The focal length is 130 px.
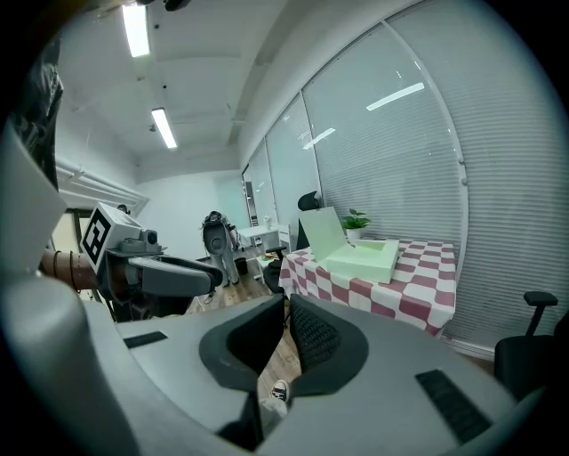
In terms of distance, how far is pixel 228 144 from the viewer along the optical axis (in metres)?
3.578

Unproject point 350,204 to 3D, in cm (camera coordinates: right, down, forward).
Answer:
(54.2, -19.8, 104.9)

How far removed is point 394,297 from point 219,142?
4689 mm

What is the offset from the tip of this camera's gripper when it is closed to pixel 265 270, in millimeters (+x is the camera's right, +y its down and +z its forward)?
(-213, 401, 1292)

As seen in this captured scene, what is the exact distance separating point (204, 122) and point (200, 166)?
131.2 centimetres

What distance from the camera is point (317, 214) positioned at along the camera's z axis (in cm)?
67.9

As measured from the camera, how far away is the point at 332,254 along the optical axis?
2.075ft

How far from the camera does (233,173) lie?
375.2cm

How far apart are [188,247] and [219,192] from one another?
5.919ft

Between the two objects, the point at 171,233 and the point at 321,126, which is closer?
the point at 321,126

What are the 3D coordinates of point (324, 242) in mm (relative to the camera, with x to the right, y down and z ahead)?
(190, 71, 637)

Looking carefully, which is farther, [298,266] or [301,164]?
[301,164]

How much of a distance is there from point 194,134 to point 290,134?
2.917 m

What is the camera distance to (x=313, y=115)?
3.709 ft

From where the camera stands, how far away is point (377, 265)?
14.67 inches

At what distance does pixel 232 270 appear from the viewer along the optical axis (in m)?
2.070

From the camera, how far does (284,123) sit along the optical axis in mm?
1549

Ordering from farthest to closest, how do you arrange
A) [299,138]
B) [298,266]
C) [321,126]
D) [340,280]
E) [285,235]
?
[285,235]
[299,138]
[321,126]
[298,266]
[340,280]

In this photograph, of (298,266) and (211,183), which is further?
(211,183)

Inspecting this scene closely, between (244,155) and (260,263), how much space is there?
2863 millimetres

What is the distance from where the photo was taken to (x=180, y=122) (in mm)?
2038

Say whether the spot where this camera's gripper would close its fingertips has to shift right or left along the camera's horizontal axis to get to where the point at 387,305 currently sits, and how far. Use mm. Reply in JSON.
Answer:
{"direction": "right", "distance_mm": 308}

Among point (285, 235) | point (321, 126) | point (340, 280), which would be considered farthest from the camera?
point (285, 235)

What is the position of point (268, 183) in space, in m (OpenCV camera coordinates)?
(-0.300, -0.782, 2.301)

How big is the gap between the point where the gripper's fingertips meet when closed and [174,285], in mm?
109

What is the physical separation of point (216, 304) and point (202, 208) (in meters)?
2.810

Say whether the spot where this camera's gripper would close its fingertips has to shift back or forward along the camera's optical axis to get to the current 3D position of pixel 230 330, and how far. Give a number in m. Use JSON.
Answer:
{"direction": "back", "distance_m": 0.054}
